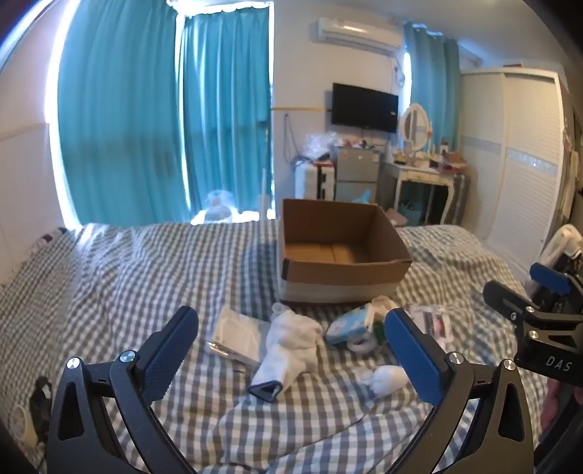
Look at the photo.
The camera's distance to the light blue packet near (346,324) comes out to 31.0 cm.
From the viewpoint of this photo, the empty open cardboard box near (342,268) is 31.4 cm away.
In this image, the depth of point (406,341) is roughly 8.1 cm.
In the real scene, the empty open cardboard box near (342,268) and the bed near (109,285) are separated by 44.2 cm, point to point.
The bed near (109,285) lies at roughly 34.1 cm from the camera.
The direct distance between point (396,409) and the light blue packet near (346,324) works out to 14.9 cm.
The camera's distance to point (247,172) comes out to 216.0 cm.
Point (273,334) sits 28.5 cm from the camera.
